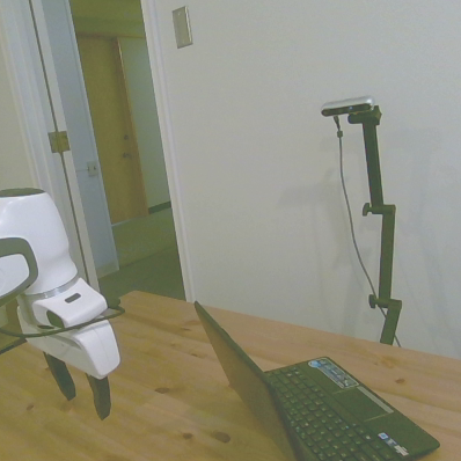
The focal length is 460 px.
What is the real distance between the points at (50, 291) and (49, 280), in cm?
1.4
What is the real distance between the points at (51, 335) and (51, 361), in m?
0.074
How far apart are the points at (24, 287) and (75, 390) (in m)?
0.266
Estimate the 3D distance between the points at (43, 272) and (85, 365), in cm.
13.9
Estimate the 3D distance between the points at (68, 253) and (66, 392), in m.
0.252
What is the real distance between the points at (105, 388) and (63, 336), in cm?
10.1
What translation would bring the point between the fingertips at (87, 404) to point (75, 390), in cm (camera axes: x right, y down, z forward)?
-2.6, -1.2, 2.9
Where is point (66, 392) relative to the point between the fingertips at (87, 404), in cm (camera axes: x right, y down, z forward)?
-3.7, -1.4, 1.6
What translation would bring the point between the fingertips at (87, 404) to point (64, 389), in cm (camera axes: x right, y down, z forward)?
-4.0, -1.9, 1.2
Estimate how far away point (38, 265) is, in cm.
56.1
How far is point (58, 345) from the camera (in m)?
0.646
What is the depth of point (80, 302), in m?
0.595
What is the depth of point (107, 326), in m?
0.602
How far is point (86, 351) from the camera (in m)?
0.584
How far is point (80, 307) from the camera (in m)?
0.588
